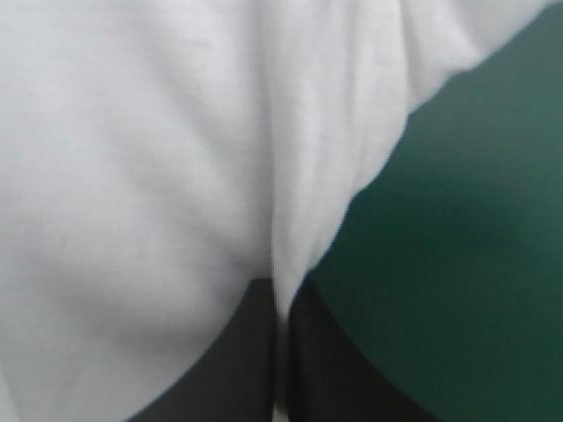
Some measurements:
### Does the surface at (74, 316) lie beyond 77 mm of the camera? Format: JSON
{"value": true}

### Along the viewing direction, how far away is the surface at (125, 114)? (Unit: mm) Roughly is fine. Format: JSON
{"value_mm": 108}

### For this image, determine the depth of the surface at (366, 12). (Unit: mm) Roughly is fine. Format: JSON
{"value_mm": 97}

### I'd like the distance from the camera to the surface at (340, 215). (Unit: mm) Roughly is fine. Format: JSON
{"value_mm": 112}

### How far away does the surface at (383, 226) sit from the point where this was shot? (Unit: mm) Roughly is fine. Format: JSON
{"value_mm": 113}

